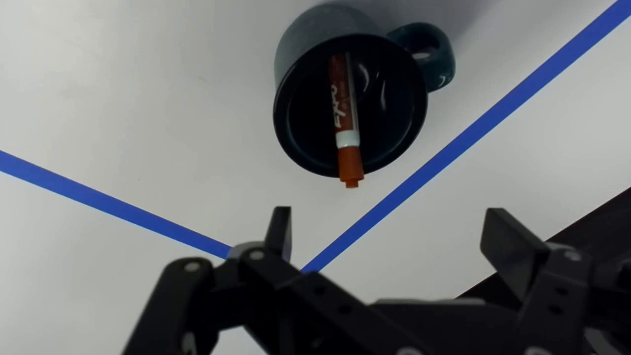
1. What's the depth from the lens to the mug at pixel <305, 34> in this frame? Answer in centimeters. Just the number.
23.5
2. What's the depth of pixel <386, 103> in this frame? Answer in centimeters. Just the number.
27.2
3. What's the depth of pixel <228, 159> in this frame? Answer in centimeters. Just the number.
35.5
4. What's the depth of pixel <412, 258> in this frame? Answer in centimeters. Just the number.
50.0
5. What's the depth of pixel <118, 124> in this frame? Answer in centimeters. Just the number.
31.4
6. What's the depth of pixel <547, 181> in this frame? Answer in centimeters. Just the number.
44.2
